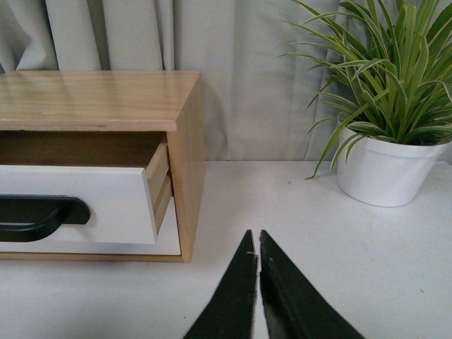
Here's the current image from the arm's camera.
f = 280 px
the drawer near [116, 171] horizontal side vs hand - left
end effector advance needed to reach the handle near [18, 208] - 4.4 inches
lateral gap from the gripper to the handle near [18, 208] - left by 7.2 inches
